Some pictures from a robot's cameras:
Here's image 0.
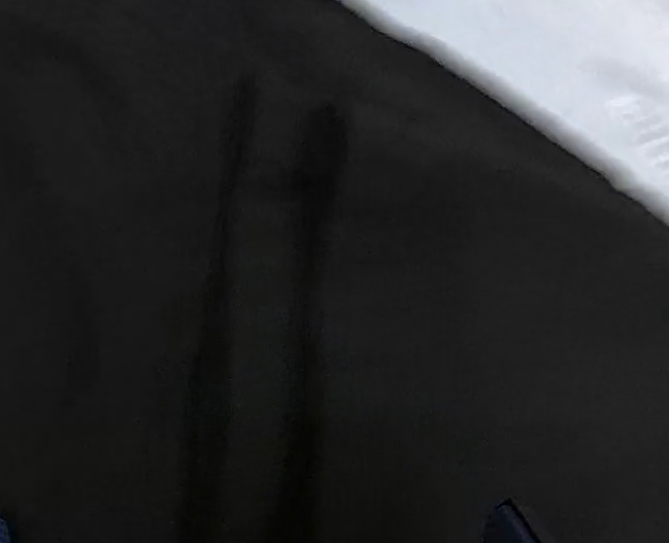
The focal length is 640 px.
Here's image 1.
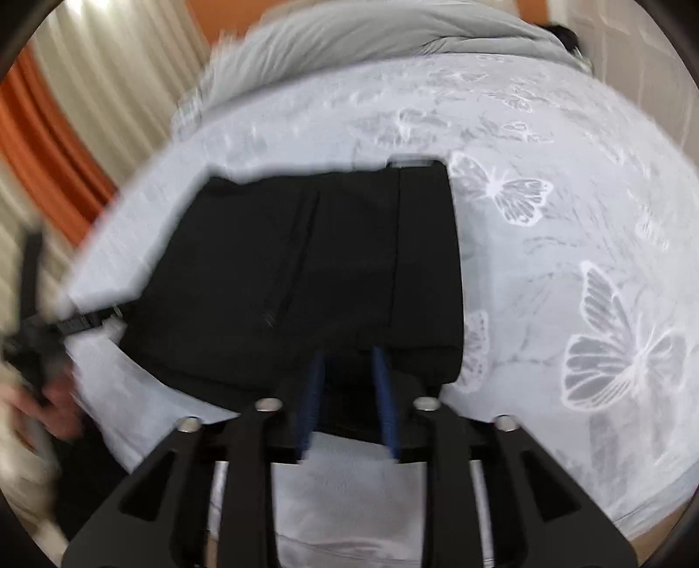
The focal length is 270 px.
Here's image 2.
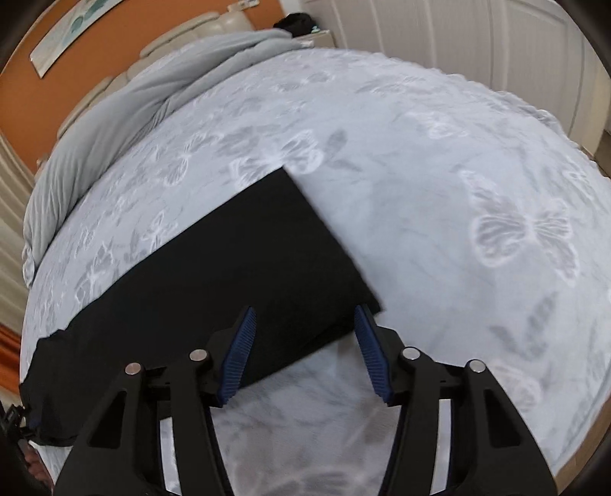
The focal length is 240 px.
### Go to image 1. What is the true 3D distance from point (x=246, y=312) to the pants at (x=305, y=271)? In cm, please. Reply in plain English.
They're about 5 cm apart.

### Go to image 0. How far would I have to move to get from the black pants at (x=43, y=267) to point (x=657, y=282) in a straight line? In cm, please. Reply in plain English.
It comes to 20 cm.

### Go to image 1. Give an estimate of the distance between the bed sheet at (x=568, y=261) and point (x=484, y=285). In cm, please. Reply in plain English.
Estimated: 8 cm.

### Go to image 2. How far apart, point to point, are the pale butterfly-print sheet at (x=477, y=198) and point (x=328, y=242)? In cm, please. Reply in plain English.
I'd say 13 cm.

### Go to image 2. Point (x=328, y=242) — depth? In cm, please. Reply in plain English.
Point (x=328, y=242) sits about 16 cm away.

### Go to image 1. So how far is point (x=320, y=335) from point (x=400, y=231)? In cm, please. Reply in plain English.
About 8 cm.

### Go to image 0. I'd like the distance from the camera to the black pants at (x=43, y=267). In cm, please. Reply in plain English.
That's 13 cm.

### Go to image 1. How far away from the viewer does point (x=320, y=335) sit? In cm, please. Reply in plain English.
Its depth is about 14 cm.

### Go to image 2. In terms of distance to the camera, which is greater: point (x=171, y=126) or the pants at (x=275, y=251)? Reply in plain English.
That would be point (x=171, y=126).

